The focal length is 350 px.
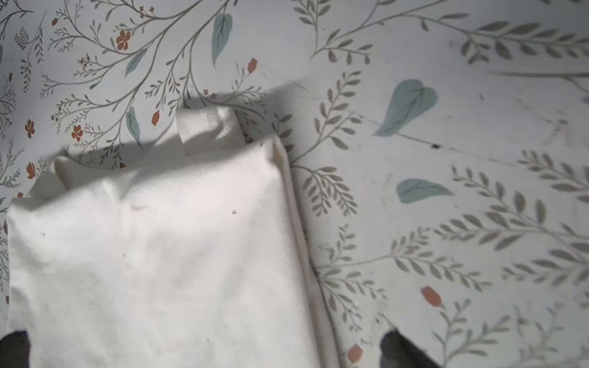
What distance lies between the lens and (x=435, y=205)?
19.5 centimetres

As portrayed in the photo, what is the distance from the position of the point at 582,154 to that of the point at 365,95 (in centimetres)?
8.6

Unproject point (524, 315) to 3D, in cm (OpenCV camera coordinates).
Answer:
(9.5, 5.1, 18.8)

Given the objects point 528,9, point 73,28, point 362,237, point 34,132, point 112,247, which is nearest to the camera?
point 528,9

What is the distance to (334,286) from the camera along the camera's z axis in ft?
0.715

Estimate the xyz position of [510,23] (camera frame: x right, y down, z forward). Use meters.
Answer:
(0.091, -0.067, 0.178)

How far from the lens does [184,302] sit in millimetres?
225

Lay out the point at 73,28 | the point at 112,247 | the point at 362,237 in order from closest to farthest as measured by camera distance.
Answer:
1. the point at 362,237
2. the point at 112,247
3. the point at 73,28

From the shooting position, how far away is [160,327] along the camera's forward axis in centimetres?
23.2

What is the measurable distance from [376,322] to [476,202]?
76 mm

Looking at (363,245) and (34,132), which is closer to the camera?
(363,245)

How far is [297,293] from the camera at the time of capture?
0.661 feet

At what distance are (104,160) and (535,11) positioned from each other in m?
0.280

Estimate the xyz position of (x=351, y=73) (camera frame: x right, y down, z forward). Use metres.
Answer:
(0.029, -0.056, 0.201)

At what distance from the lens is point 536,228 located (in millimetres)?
183

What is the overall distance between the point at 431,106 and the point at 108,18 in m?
0.240

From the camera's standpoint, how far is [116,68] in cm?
25.5

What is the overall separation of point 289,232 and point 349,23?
0.111 meters

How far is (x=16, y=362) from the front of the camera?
0.076 m

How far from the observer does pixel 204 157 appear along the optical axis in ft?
0.688

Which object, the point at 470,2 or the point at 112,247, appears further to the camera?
the point at 112,247

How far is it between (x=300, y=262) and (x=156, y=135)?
0.135 metres

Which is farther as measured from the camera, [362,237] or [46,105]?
[46,105]
